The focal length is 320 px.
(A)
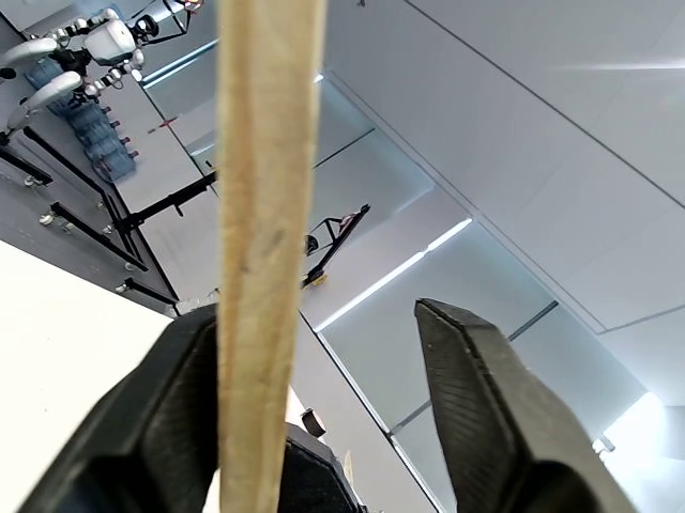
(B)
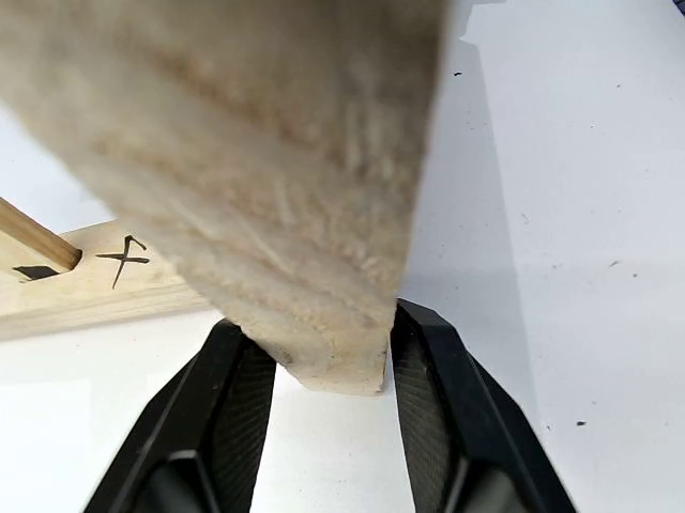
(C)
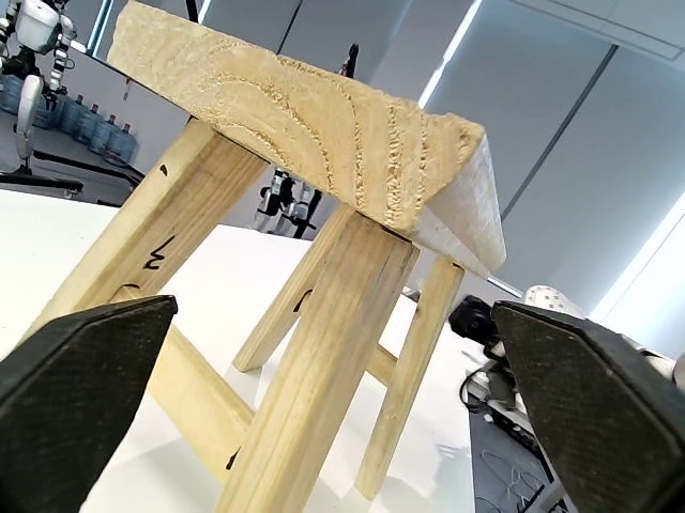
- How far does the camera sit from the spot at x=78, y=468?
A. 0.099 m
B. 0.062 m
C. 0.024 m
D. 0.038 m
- B. 0.062 m
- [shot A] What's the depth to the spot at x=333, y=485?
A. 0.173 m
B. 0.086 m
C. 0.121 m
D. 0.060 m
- C. 0.121 m
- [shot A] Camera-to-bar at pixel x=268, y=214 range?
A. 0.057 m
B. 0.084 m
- A. 0.057 m
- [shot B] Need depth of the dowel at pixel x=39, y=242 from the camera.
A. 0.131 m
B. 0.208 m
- A. 0.131 m
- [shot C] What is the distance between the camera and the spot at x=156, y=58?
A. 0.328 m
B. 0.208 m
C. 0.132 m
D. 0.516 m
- C. 0.132 m
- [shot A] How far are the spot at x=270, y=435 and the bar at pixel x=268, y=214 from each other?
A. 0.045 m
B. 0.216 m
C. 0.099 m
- A. 0.045 m
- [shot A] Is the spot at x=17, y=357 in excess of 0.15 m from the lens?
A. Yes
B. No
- A. Yes
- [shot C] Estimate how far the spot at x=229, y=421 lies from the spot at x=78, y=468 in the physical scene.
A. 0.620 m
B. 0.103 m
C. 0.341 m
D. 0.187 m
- B. 0.103 m
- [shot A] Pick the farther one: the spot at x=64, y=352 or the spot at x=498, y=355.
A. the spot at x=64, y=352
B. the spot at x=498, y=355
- A. the spot at x=64, y=352
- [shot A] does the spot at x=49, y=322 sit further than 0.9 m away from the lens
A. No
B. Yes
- A. No
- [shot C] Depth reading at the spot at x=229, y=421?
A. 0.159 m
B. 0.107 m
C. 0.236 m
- A. 0.159 m
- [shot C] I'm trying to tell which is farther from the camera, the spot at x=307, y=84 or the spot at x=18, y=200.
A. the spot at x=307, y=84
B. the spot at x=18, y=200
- B. the spot at x=18, y=200
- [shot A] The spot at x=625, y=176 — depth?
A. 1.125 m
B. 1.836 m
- B. 1.836 m
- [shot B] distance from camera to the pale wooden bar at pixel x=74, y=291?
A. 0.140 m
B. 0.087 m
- A. 0.140 m
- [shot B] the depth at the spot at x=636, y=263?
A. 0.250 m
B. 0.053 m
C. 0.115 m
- C. 0.115 m
